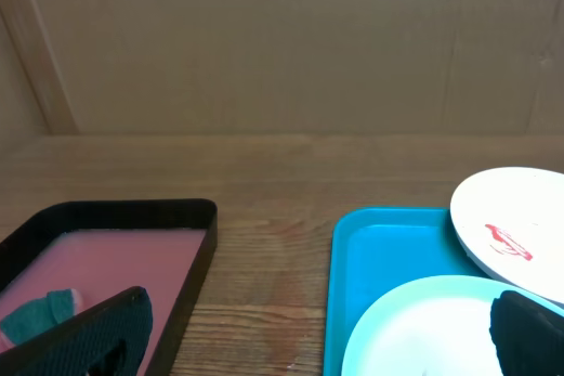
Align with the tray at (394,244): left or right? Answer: right
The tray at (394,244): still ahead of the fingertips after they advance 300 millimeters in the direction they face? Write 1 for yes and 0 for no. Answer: 0
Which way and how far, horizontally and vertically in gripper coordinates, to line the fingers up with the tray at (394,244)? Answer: right by 73 millimeters; down by 141 millimeters
